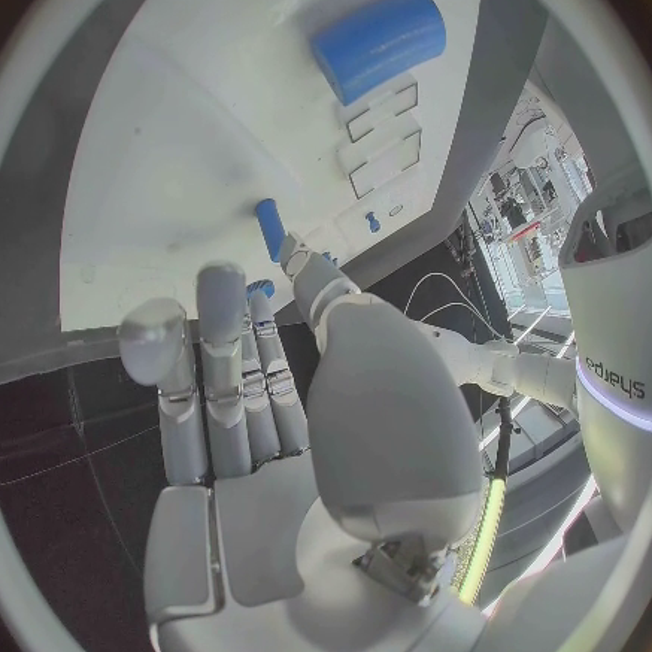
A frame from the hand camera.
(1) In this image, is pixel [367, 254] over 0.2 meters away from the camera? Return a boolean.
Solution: True
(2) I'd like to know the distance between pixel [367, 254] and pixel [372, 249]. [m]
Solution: Approx. 0.015 meters
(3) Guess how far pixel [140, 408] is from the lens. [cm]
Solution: Approx. 53.3 centimeters
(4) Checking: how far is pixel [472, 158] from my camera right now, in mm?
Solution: Approx. 218 millimeters
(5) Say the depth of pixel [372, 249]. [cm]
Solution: Approx. 39.4 centimeters
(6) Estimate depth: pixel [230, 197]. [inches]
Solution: Approx. 5.3 inches
